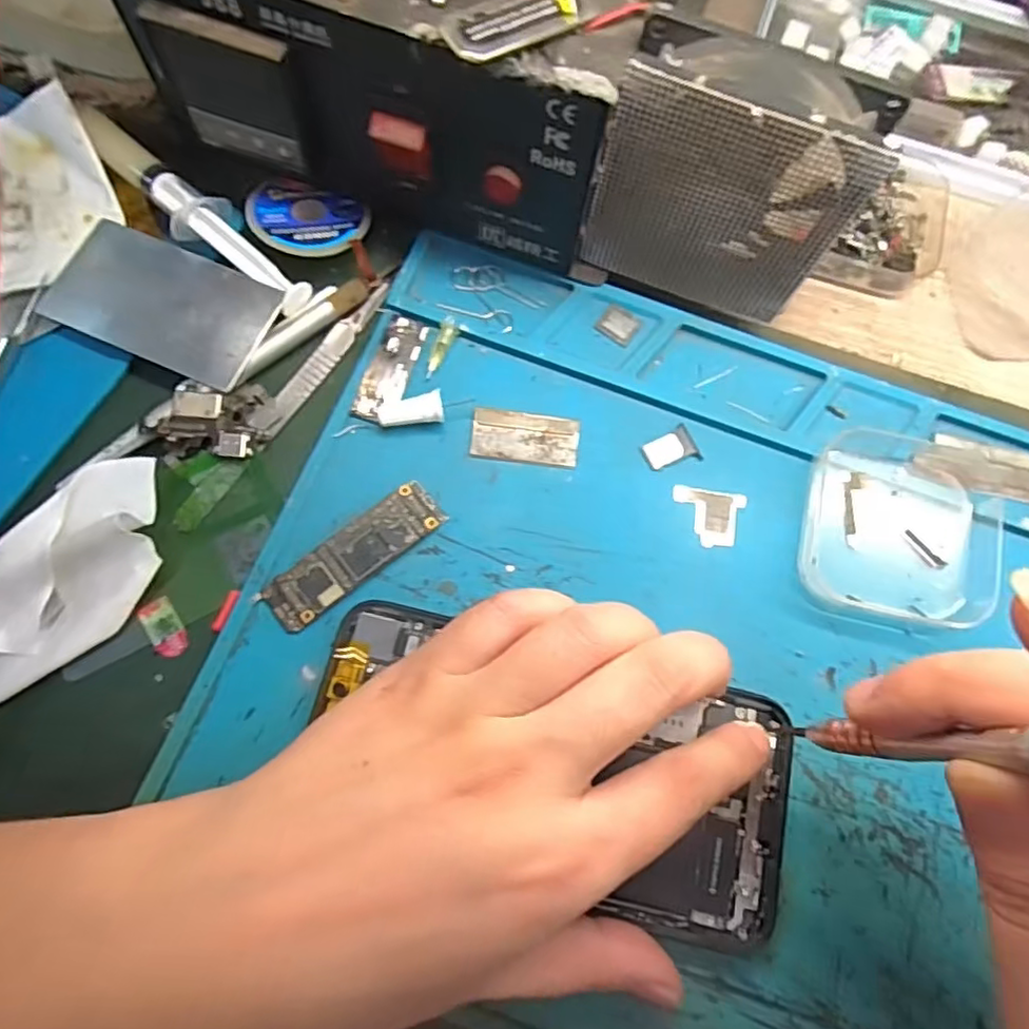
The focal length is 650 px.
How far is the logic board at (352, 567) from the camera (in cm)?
22.2
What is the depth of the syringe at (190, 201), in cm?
24.6
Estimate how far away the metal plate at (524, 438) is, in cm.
23.8
